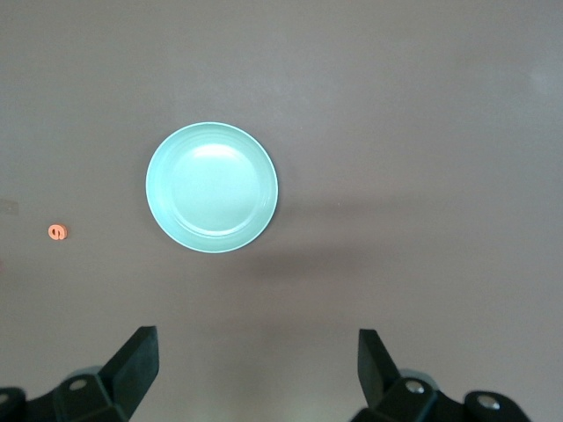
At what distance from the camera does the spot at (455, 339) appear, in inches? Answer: Estimated at 23 in.
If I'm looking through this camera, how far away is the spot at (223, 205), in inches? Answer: Estimated at 21 in.
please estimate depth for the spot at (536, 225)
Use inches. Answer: Maybe 21 in.
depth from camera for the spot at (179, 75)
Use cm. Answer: Approximately 50 cm.
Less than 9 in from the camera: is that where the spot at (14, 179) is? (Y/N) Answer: N
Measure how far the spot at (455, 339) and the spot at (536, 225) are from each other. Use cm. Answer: About 23 cm apart.
